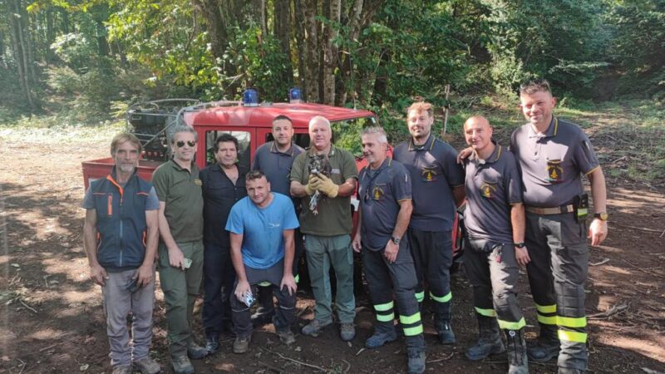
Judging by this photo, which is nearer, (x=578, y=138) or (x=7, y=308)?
(x=578, y=138)

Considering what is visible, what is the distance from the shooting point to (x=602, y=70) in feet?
69.7

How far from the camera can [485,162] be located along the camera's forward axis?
3.40 m

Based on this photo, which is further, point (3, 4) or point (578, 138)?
point (3, 4)

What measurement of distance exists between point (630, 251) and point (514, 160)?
3717 mm

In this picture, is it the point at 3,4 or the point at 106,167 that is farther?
the point at 3,4

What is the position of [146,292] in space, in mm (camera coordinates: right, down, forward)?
(-1367, 773, 3422)

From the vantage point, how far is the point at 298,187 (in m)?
3.79

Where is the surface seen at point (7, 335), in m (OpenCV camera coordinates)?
(-2.91, 1.33, 4.17)

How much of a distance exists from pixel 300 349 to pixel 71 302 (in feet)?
8.61

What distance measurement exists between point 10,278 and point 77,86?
909 inches

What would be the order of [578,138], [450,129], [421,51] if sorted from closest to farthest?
1. [578,138]
2. [421,51]
3. [450,129]

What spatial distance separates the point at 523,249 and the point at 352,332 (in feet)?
5.24

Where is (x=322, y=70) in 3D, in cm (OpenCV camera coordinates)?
(-16, -195, 777)

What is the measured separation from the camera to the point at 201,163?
4.68 metres

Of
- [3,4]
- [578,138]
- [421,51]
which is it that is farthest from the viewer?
[3,4]

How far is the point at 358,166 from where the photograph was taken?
465 centimetres

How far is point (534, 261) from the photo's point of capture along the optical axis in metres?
3.46

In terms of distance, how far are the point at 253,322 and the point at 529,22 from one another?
16617 mm

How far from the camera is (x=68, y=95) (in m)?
27.0

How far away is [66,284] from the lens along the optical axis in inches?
206

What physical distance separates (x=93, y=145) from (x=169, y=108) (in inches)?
456

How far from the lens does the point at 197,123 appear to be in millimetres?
4699
